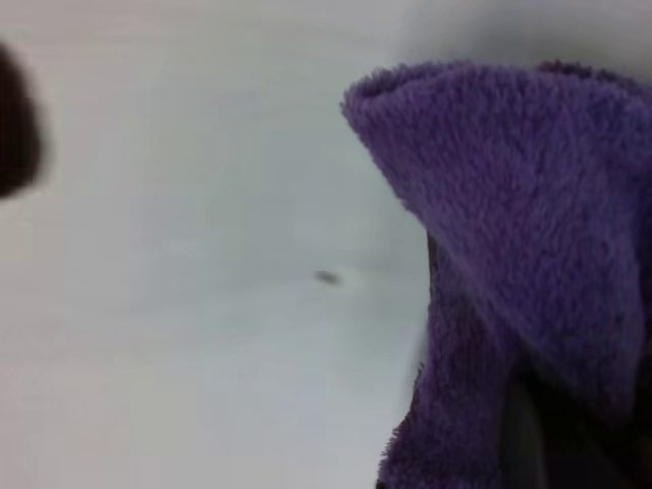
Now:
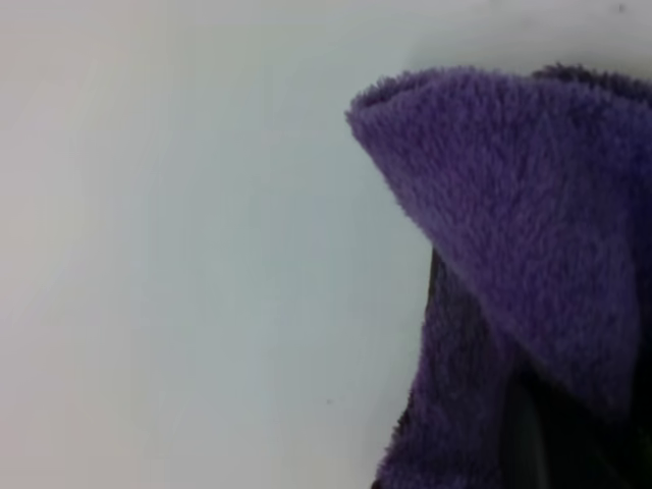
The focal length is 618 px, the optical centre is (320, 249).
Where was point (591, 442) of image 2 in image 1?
on the gripper
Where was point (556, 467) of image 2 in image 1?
on the gripper
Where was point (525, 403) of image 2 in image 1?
on the gripper
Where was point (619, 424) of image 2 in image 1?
on the gripper
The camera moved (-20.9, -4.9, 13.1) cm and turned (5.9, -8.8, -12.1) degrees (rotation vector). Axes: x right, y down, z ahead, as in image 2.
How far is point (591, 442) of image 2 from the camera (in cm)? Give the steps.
Match in image 1: it moves with the camera, so can't triangulate
Depth ≈ 9.8 cm
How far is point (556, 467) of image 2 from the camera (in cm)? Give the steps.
Match in image 1: it moves with the camera, so can't triangulate
Depth ≈ 8.9 cm
